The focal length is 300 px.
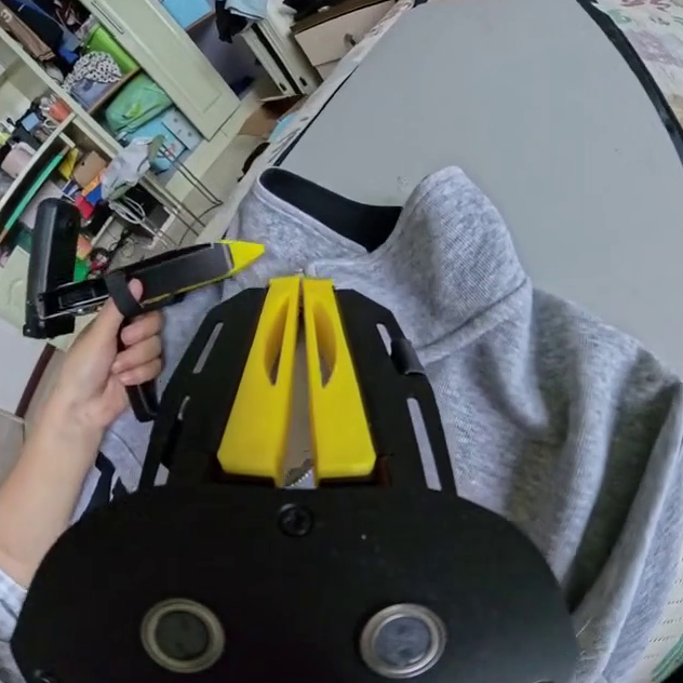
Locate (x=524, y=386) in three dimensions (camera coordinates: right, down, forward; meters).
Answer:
(0.094, 0.026, 0.144)

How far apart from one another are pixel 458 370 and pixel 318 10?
1.58 meters

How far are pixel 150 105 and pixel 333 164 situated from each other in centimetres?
186.1

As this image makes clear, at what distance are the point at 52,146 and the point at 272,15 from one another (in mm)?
1401

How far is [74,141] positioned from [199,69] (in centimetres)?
93.3

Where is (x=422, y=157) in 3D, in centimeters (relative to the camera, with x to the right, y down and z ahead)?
(8.4, -17.4, 25.6)

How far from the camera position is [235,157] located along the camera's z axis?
5.196ft

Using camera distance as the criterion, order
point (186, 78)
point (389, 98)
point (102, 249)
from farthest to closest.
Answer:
1. point (102, 249)
2. point (186, 78)
3. point (389, 98)

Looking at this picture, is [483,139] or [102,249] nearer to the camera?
[483,139]

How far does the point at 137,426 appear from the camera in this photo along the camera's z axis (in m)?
0.26

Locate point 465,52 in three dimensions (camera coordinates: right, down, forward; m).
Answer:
(0.211, -0.422, 0.310)

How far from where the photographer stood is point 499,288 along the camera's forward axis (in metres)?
0.15

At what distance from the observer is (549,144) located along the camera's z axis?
0.20 m

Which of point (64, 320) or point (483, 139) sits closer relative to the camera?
point (64, 320)

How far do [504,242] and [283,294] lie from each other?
0.12m

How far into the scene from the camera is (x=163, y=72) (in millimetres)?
1137

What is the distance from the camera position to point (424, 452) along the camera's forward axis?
0.232ft

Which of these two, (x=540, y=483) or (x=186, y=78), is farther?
(x=186, y=78)

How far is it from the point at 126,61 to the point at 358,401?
219.9 cm

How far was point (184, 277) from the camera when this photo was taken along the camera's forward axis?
181 mm

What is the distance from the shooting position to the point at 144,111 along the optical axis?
47.80 inches

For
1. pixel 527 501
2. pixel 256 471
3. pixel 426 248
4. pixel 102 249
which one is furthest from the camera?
pixel 102 249

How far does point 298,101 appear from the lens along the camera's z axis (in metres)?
1.25
